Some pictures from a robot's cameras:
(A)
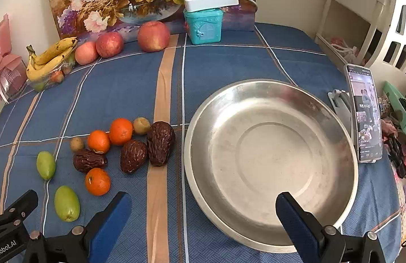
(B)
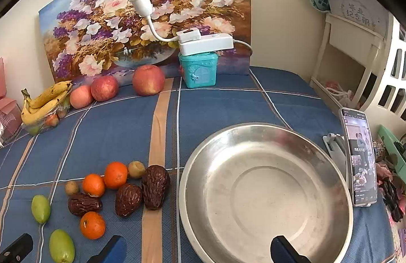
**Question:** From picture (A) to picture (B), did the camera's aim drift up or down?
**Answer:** up

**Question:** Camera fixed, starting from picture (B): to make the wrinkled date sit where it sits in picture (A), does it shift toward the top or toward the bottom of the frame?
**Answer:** toward the top

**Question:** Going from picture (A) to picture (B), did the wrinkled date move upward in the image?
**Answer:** no

